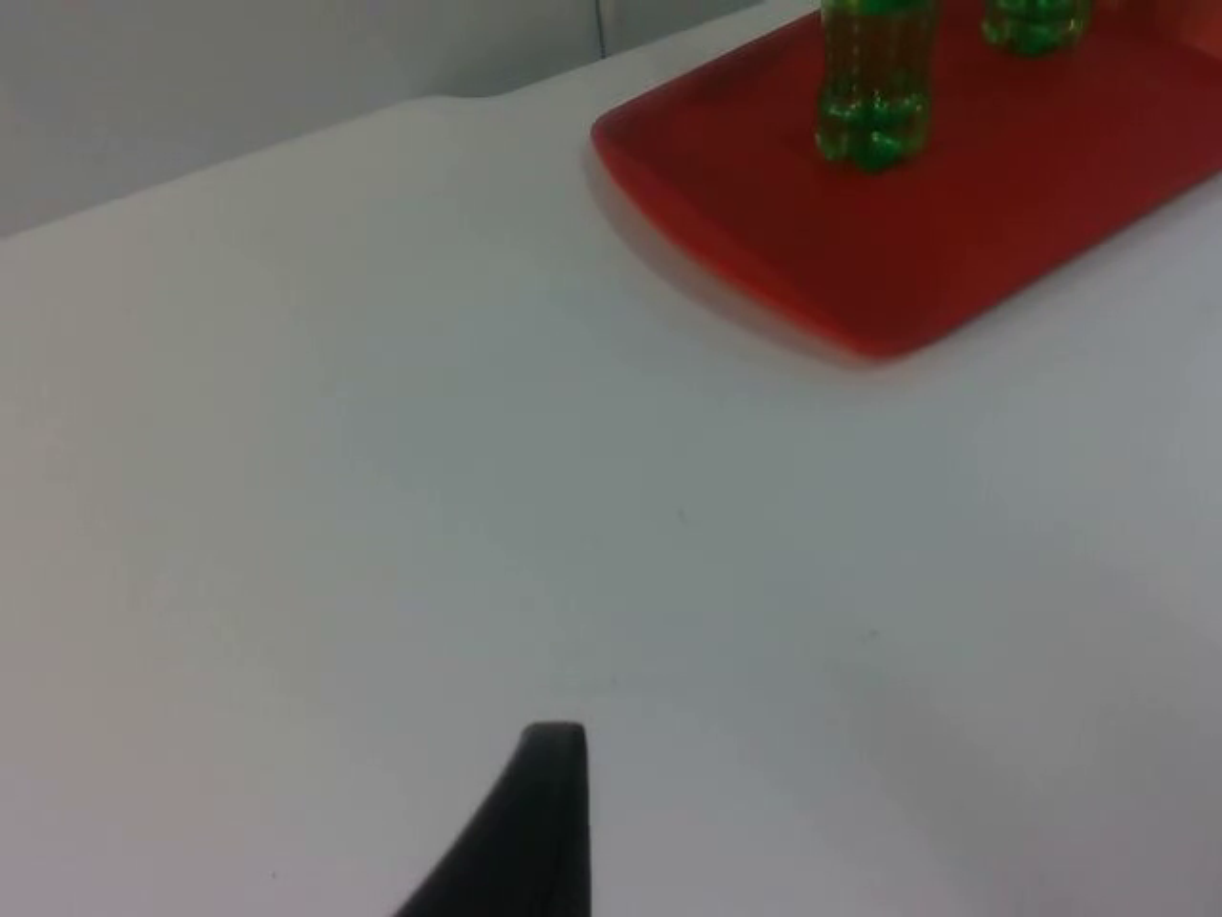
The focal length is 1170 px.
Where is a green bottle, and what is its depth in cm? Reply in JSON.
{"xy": [875, 104], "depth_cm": 62.2}
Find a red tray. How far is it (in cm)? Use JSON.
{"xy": [1054, 151], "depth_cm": 64.5}
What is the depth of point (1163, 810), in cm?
40.5
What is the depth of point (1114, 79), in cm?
68.6
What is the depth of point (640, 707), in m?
0.449
